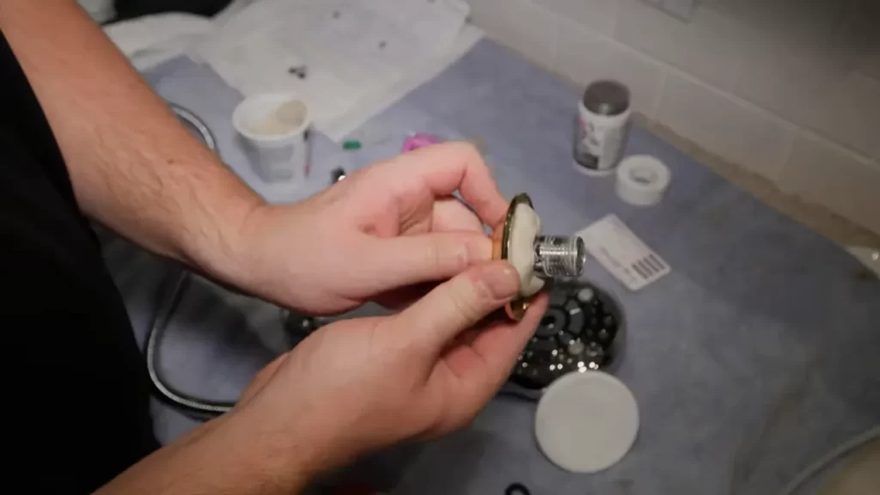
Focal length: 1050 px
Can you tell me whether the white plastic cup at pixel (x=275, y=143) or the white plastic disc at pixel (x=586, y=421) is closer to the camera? white plastic disc
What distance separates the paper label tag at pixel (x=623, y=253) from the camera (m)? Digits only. 0.893
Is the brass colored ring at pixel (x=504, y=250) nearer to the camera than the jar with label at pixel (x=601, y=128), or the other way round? brass colored ring
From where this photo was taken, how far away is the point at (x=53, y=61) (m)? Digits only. 0.724
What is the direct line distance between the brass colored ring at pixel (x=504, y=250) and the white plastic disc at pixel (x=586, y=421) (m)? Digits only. 0.198
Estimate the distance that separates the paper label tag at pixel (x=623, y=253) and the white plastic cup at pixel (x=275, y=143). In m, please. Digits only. 0.321
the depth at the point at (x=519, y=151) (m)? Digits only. 0.986
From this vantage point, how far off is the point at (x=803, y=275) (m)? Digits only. 0.861
